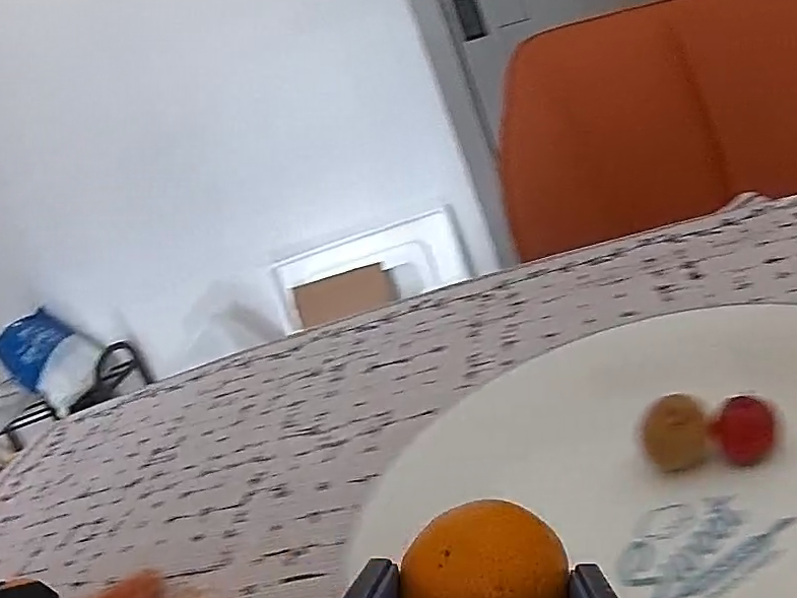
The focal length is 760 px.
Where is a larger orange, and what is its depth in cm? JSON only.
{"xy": [484, 585], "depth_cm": 11.8}
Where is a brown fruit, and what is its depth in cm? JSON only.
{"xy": [677, 430], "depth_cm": 25.8}
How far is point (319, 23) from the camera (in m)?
1.534
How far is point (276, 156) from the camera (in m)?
1.686
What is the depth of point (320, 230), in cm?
176.8
